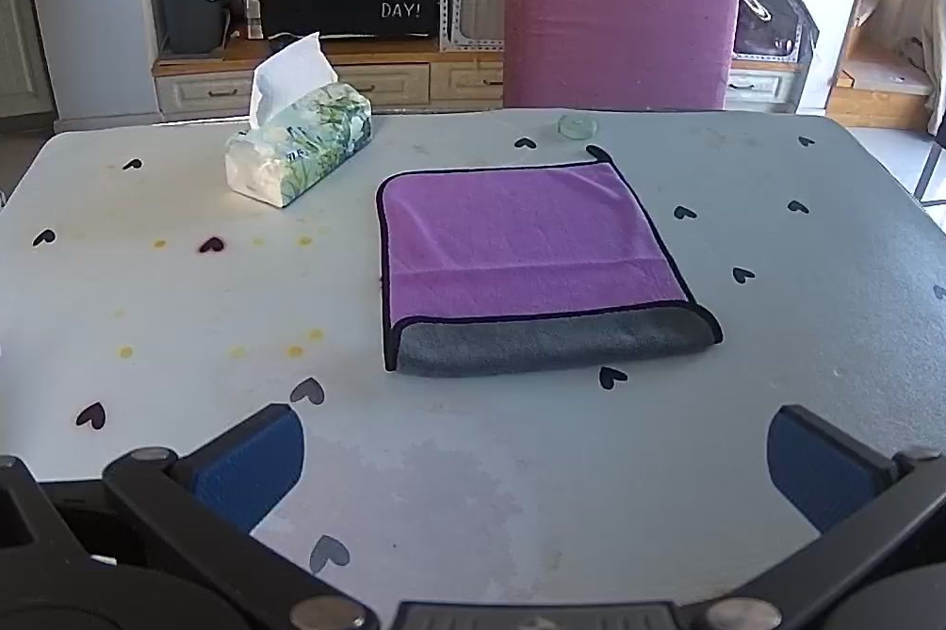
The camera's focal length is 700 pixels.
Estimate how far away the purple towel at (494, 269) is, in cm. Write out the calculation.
True span ≈ 29.1 cm
Edge pixels: (380, 282), (666, 250)
Span in pixels = √((666 - 380)² + (282 - 250)²) = 288 px
Depth = focal length × true span / span in pixels = 700 × 29.1 / 288 = 70.7 cm
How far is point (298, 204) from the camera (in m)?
0.734
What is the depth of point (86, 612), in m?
0.054
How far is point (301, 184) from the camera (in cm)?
73.0
